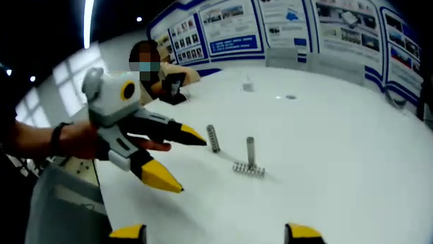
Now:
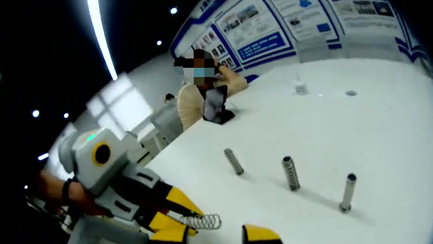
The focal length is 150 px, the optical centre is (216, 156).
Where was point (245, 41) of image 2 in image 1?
[220, 36]
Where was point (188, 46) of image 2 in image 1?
[164, 29]
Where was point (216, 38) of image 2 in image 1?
[193, 27]
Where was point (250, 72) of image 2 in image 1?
[215, 65]
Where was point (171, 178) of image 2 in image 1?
hidden
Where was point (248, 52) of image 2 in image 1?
[219, 46]
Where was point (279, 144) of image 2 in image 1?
[214, 123]
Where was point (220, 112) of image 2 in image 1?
[174, 95]
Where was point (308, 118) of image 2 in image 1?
[244, 109]
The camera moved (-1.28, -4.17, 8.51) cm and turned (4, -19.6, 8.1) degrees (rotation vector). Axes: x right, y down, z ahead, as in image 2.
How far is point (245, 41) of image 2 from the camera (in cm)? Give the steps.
Same point in image 1: (220, 36)
Lens distortion: too large to triangulate
Estimated depth ~ 197.7 cm
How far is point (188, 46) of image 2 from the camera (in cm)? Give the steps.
Same point in image 1: (164, 29)
Lens distortion: too large to triangulate
Estimated depth ~ 304.5 cm
